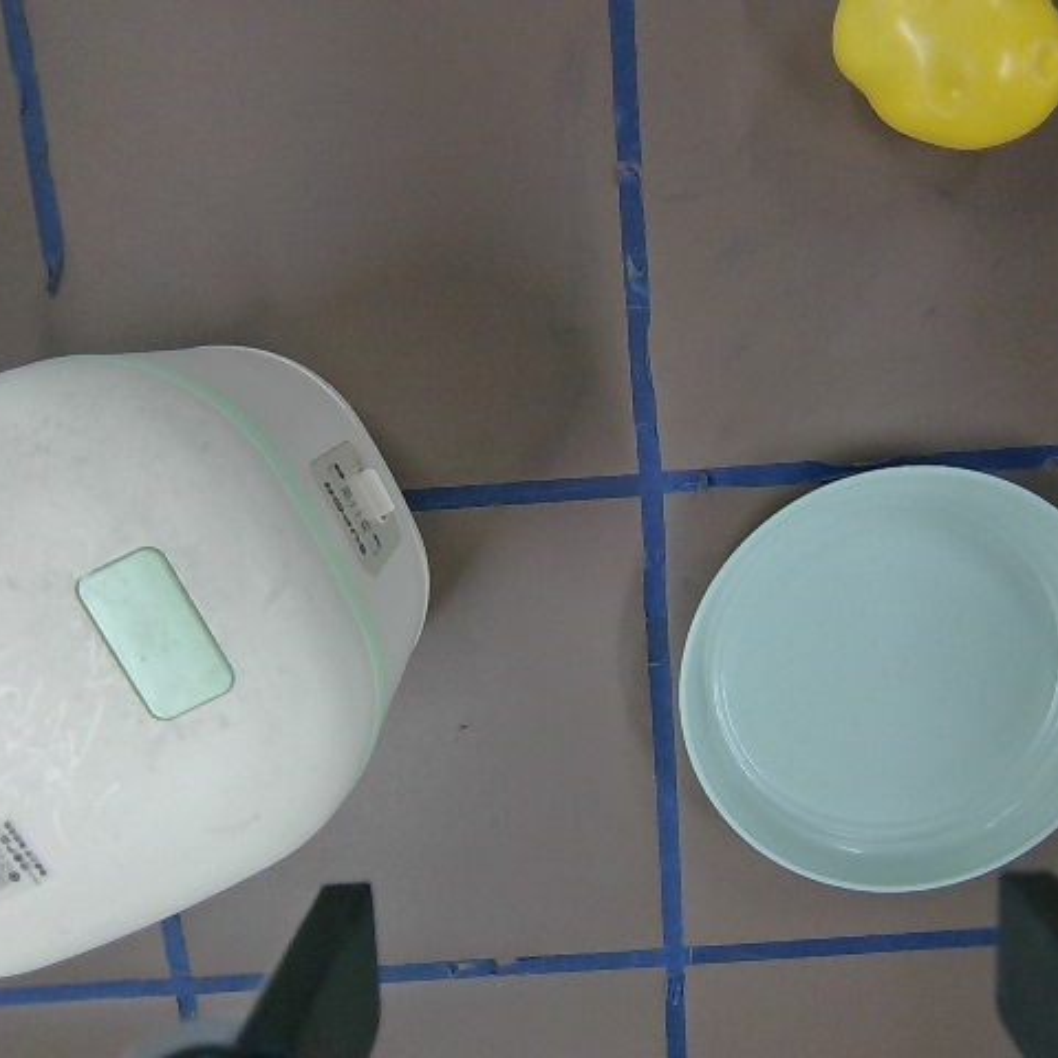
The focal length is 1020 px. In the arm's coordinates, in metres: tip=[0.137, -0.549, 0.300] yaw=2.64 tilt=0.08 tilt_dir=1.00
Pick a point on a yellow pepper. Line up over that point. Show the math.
Yellow pepper: at (953, 69)
Going straight down, the gripper lands at: (636, 541)
Gap right in the image ≈ 0.117 m
Gap up in the image ≈ 0.187 m
Image right, in the arm's axes = (cos(yaw), sin(yaw)) = (cos(2.64), sin(2.64)) = (-0.877, 0.481)
Image up, in the arm's axes = (-sin(yaw), cos(yaw)) = (-0.481, -0.877)
Move = gap right × image right + gap up × image up = 0.117 × (-0.877, 0.481) + 0.187 × (-0.481, -0.877) = (-0.193, -0.108) m
Target = tip + move = (0.137, -0.549) + (-0.193, -0.108) = (-0.056, -0.657) m
Length of the move = √((-0.193)² + (-0.108)²) = 0.221 m
Lined up to begin with (within 0.02 m)? 0.221 ≥ 0.02, so no
